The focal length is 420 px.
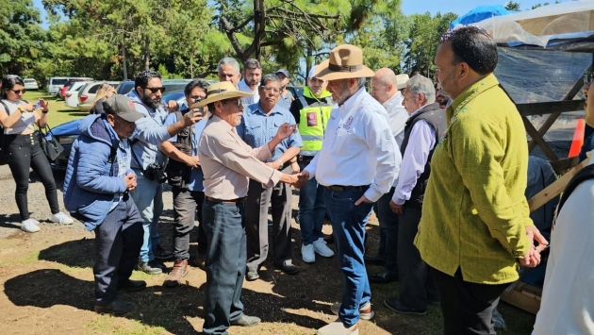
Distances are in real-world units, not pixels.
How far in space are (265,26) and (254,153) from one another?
188 inches

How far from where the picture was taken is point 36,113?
5480 millimetres

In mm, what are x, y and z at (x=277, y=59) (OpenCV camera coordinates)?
(-426, -2368, 9188)

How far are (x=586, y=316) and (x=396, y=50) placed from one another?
2434 inches

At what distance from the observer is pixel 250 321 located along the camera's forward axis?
11.0 ft

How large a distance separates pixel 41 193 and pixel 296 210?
4.47 m

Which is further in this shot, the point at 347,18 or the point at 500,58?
the point at 347,18

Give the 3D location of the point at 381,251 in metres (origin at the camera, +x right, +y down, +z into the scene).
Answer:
(0.95, 0.94, 4.69)

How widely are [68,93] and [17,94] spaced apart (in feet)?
64.2

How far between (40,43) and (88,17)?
23573mm

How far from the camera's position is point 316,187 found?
4.75 meters

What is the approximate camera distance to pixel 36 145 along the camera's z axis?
548cm

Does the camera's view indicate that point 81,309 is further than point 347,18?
No

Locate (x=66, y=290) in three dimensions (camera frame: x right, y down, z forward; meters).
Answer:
(-2.18, 1.16, 3.95)

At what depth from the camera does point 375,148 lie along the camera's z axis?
2.91 metres

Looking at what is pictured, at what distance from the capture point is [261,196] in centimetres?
417

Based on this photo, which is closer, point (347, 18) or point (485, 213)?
point (485, 213)

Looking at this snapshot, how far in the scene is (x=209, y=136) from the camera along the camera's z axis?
2934 millimetres

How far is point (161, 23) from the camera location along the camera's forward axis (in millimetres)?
20578

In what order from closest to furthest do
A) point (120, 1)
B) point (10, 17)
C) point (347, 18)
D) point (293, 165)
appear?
point (293, 165)
point (347, 18)
point (120, 1)
point (10, 17)

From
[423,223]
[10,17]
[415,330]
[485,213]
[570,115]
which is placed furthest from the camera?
[10,17]

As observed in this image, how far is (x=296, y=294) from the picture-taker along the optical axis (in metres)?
3.92

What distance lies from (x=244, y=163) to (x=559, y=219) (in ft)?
7.04
